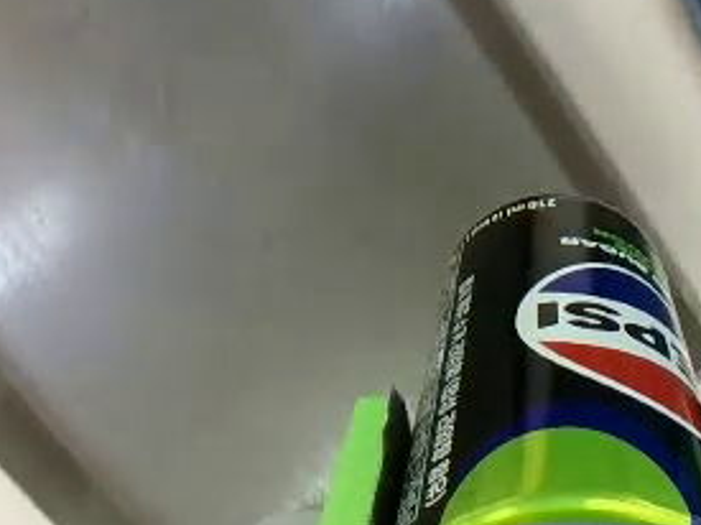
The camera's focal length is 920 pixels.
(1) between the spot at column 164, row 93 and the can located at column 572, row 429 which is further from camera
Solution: the spot at column 164, row 93
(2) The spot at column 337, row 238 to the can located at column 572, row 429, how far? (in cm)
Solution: ~23.6 cm
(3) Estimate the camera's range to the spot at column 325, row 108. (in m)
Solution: ~0.322 m
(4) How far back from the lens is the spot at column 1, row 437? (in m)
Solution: ~0.387 m
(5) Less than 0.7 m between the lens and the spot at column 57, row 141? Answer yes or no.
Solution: yes
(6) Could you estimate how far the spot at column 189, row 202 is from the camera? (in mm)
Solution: ~345 mm
